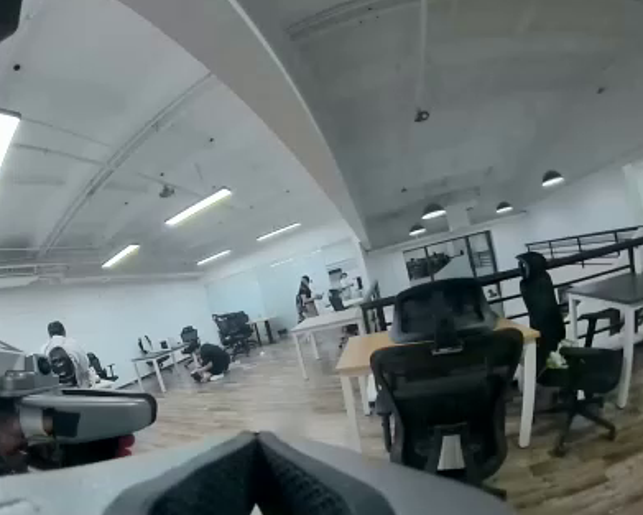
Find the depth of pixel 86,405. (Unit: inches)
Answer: 4.1 inches
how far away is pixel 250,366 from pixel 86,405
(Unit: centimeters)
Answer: 515.1 centimeters
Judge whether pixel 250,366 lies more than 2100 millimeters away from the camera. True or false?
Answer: true
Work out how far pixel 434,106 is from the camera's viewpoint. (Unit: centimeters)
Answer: 377.2 centimeters
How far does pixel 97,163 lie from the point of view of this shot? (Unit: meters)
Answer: 2.195 meters
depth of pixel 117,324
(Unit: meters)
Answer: 4.516 meters
